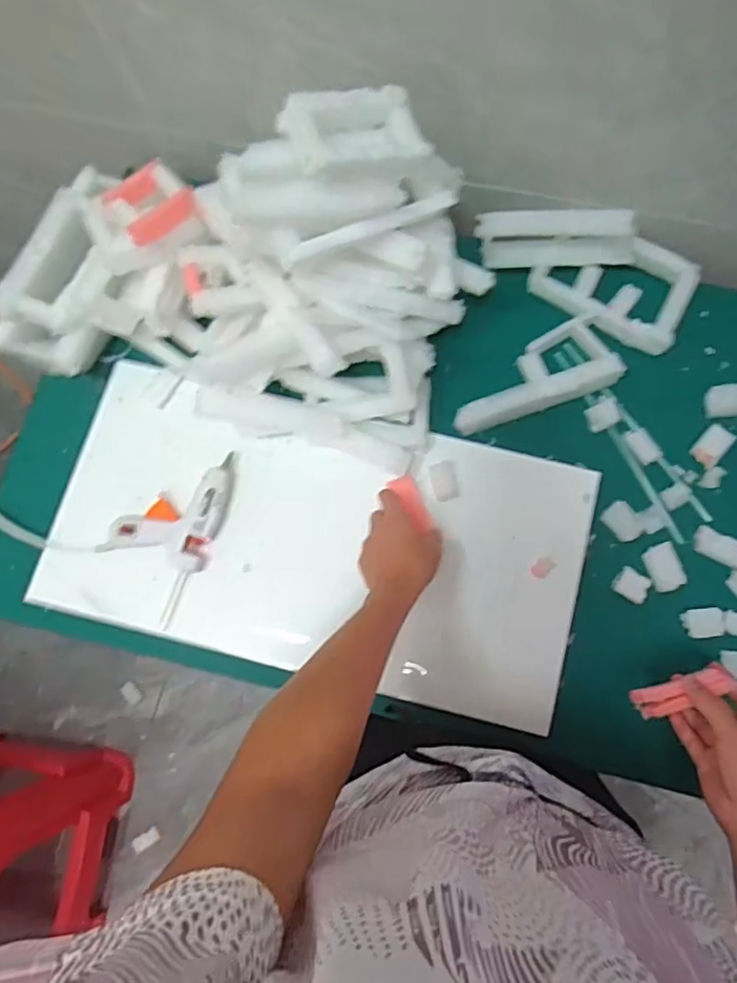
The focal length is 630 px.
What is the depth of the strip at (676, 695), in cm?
57.0
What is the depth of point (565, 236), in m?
0.732
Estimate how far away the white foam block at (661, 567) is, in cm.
70.7
